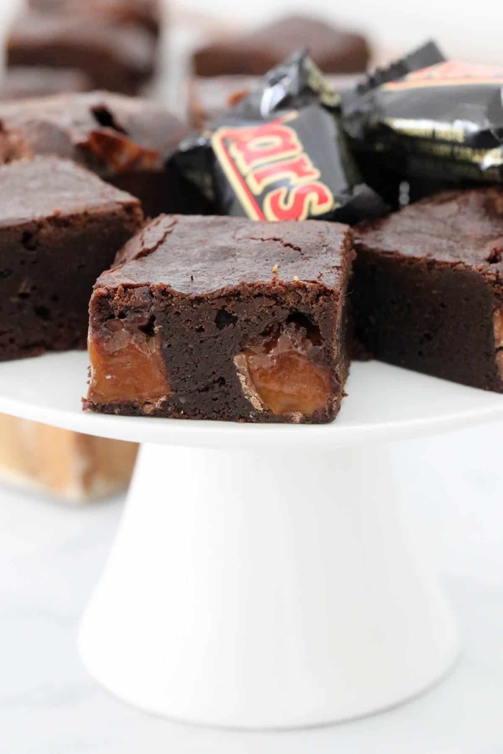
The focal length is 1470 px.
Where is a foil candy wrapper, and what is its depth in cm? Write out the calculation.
Pixel: (281, 153)
Endpoints: (185, 139), (381, 198)
Apparent span = sqrt((381 - 185)**2 + (198 - 139)**2) = 205 px
True span ~ 4.2 cm
Depth = focal length * true span / apparent span = 1470 * 4.2 / 205 = 30.1 cm
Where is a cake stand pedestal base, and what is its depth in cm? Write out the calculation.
Pixel: (266, 589)
Endpoints: (97, 589), (441, 595)
Apparent span = sqrt((441 - 97)**2 + (595 - 589)**2) = 344 px
True span ~ 6.9 cm
Depth = focal length * true span / apparent span = 1470 * 6.9 / 344 = 29.5 cm
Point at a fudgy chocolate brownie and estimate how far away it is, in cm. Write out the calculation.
Pixel: (222, 322)
Endpoints: (89, 342), (347, 299)
Apparent span = sqrt((347 - 89)**2 + (342 - 299)**2) = 262 px
True span ~ 4.6 cm
Depth = focal length * true span / apparent span = 1470 * 4.6 / 262 = 25.8 cm
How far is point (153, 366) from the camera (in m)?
0.26
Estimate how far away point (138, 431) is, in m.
0.25
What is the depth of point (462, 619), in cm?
32.7
